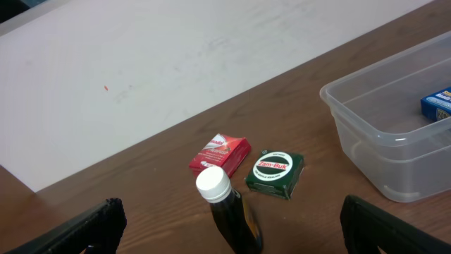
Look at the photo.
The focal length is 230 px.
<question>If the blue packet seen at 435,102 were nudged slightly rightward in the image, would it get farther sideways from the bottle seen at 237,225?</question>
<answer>Yes</answer>
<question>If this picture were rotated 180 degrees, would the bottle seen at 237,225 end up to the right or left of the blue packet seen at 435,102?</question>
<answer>Right</answer>
